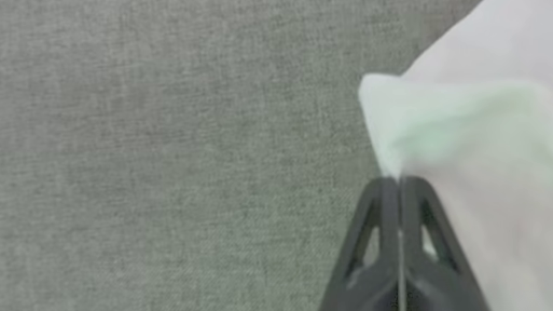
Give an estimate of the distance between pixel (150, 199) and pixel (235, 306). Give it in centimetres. 4.1
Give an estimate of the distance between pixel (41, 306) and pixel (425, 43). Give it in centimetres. 14.9
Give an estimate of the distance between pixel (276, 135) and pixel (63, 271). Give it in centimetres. 8.5
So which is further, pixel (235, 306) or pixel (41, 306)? pixel (41, 306)
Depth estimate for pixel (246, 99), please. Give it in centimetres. 15.6
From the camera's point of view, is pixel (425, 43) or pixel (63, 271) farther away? pixel (63, 271)
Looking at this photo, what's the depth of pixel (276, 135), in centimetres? 15.3
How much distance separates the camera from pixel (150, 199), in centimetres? 17.2
